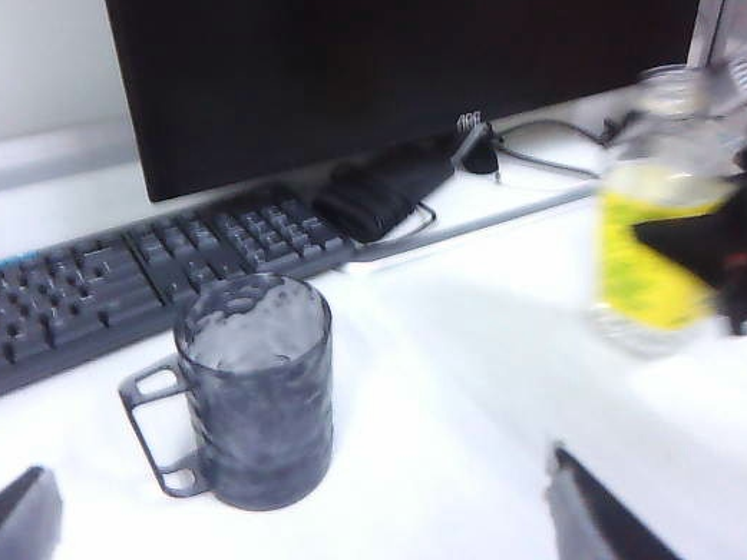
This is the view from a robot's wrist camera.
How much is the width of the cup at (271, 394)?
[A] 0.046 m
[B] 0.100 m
[B]
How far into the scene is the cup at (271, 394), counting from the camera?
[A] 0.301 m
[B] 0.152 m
[A]
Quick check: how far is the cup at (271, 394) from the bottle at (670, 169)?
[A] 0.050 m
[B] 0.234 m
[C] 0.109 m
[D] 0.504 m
[B]
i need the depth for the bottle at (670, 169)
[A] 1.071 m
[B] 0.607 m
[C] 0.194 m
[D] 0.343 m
[D]
